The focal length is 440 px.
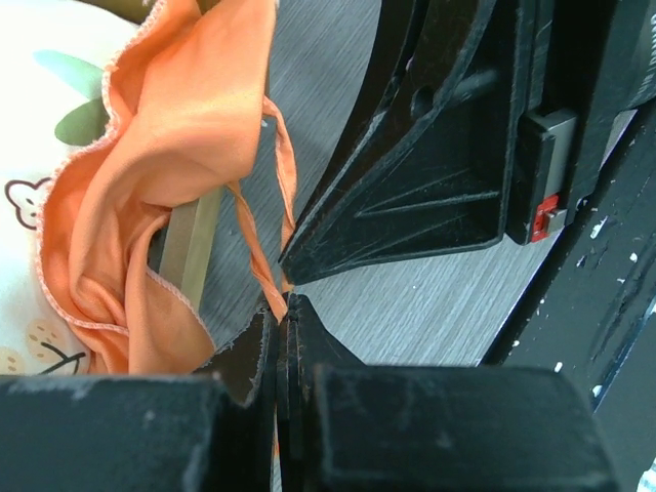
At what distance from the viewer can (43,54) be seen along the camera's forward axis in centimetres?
12.8

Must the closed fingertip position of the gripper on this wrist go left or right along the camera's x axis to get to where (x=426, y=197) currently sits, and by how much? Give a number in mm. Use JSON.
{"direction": "right", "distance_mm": 48}

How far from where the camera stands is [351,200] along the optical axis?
14.8cm

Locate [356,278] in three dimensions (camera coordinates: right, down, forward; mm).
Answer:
(16, 19, 267)

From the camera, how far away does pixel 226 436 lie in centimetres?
4.1

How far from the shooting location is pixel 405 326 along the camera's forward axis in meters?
0.268

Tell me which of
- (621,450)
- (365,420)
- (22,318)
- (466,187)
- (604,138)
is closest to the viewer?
(365,420)

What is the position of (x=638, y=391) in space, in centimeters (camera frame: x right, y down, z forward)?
(18.6, 8.8, 27.9)

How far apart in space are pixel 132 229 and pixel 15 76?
55 mm

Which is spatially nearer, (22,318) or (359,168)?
(22,318)

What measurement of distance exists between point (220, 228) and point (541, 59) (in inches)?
7.37

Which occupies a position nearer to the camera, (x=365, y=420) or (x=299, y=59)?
(x=365, y=420)

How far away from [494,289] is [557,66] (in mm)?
173

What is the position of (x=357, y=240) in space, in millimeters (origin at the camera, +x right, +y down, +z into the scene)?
(10, -2, 162)

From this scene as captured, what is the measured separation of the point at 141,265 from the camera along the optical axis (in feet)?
0.434

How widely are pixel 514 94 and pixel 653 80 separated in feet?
0.157

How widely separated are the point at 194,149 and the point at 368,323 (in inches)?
6.83

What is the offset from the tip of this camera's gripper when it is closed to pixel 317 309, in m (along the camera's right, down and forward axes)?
(0.008, 0.018, 0.113)

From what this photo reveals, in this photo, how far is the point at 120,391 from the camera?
0.032m

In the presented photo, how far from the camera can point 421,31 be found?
0.132 meters

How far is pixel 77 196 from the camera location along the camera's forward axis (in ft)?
0.404

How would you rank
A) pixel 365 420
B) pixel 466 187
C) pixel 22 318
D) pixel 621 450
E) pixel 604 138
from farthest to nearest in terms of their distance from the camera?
pixel 621 450, pixel 466 187, pixel 604 138, pixel 22 318, pixel 365 420

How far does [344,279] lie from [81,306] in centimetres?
16.4

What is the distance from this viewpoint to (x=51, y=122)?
4.90 inches

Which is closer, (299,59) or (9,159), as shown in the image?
(9,159)

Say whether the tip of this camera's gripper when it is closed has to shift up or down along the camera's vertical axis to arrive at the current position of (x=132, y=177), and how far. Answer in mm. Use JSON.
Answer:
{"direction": "up", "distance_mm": 38}

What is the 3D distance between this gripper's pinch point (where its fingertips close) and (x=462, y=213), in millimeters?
74
